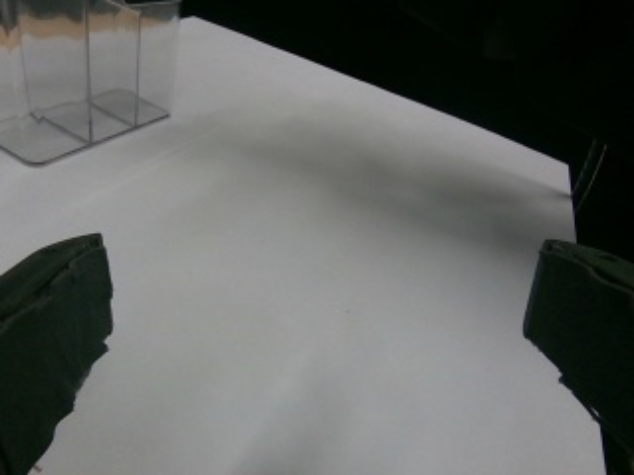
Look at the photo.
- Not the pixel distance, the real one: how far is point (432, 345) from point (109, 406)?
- about 15.3 centimetres
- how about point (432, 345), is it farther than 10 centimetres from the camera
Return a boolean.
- true
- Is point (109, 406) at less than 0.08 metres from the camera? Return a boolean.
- false
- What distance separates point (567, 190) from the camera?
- about 43.6 centimetres
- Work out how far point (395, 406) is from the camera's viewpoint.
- about 18.8 centimetres
